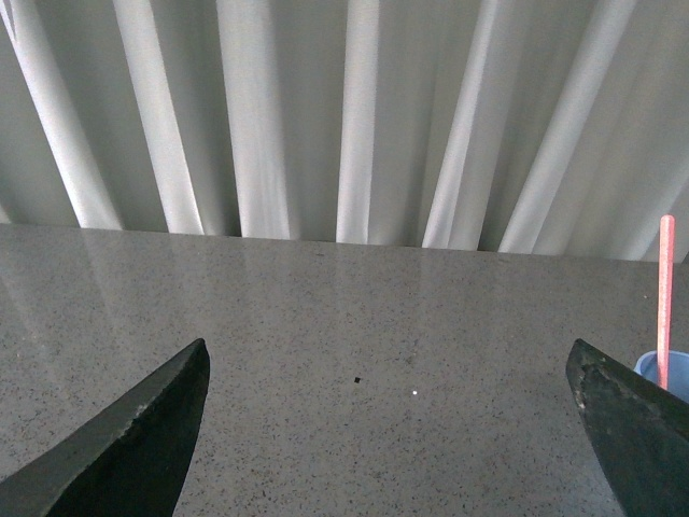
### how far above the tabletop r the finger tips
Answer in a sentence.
To bring its tips level with the tabletop, the hand must descend 26.1 cm.

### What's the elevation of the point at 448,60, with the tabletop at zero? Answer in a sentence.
Measured up from the tabletop, the point at 448,60 is at 26.6 cm.

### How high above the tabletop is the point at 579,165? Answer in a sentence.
Relative to the tabletop, the height of the point at 579,165 is 14.7 cm.

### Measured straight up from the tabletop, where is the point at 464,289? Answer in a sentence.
Measured up from the tabletop, the point at 464,289 is at 0.0 cm.

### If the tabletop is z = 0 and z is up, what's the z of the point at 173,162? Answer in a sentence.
Measured up from the tabletop, the point at 173,162 is at 12.3 cm.

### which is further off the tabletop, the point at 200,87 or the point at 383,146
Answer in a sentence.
The one that's higher is the point at 200,87.

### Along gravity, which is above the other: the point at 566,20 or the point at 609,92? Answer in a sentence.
Of the point at 566,20 and the point at 609,92, the point at 566,20 is higher.

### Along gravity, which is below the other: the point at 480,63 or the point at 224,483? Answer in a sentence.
The one that's lower is the point at 224,483.

